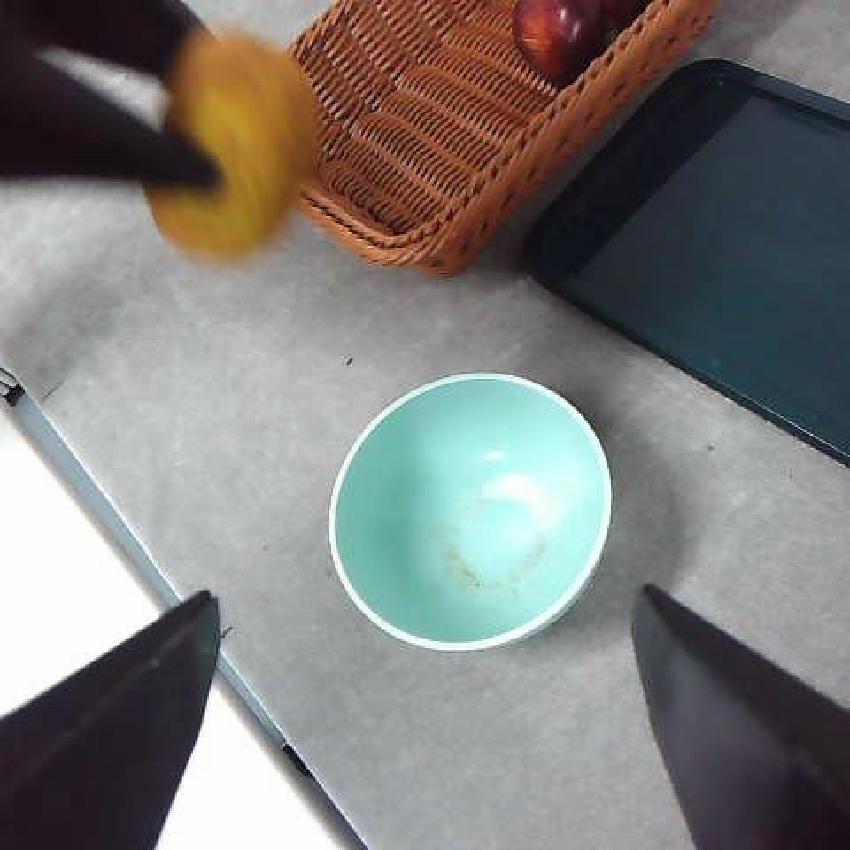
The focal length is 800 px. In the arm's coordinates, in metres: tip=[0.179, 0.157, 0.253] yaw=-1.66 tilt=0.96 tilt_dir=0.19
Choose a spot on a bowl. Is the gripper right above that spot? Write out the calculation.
Bowl: at (468, 510)
Where the gripper would land: (636, 787)
Gap right in the image ≈ -0.062 m
Gap up in the image ≈ 0.121 m
Image right, in the arm's axes = (cos(yaw), sin(yaw)) = (cos(-1.66), sin(-1.66)) = (-0.089, -0.996)
Image up, in the arm's axes = (-sin(yaw), cos(yaw)) = (0.996, -0.089)
Move = gap right * image right + gap up * image up = -0.062 * (-0.089, -0.996) + 0.121 * (0.996, -0.089) = (0.126, 0.051) m
Target = tip + move = (0.179, 0.157) + (0.126, 0.051) = (0.305, 0.208) m
Distance to move = sqrt(0.126^2 + 0.051^2) = 0.136 m
Lined up (within 0.02 m)? 0.136 >= 0.02, so no
